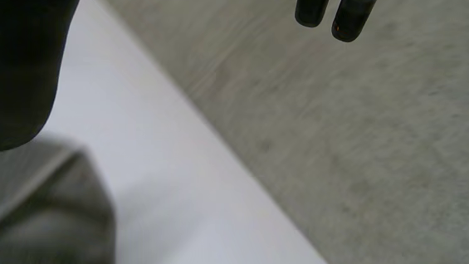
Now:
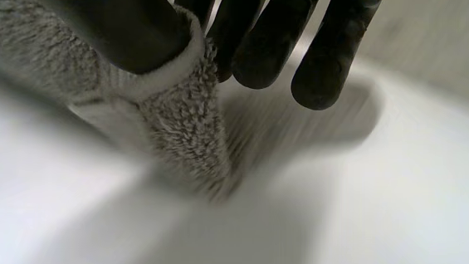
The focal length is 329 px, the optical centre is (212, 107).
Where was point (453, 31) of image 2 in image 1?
[304, 164]
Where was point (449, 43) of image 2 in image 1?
[299, 171]
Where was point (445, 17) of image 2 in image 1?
[303, 151]
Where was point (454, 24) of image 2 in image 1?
[306, 159]
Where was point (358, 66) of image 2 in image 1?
[235, 159]
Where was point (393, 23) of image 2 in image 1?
[270, 139]
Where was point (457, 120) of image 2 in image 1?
[275, 233]
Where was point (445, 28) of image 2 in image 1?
[300, 159]
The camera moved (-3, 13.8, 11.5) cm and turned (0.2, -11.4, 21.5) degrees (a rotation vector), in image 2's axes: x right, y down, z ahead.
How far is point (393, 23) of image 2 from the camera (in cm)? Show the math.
In image 1: (270, 139)
Lens distortion: small
Without the rotation = (270, 139) rotated by (-0.2, 11.4, -21.5) degrees = (348, 105)
Shift in y = 105 - 23 = 82 px
Pixels from centre = 105 - 107 = -2 px
Depth = (focal length * move down - pixels from centre * move ahead) / shift = (329 * 13.8 - (-2) * 11.5) / 82 = (4540.2 - (-23)) / 82 = 4563.2 / 82 = 55.6 cm
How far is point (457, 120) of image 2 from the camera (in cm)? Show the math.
In image 1: (275, 233)
Lens distortion: small
Without the rotation = (275, 233) rotated by (-0.2, 11.4, -21.5) degrees = (392, 197)
Shift in y = 197 - 120 = 77 px
Pixels from centre = 197 - 107 = 90 px
Depth = (focal length * move down - pixels from centre * move ahead) / shift = (329 * 13.8 - 90 * 11.5) / 77 = (4540.2 - 1035) / 77 = 3505.2 / 77 = 45.5 cm
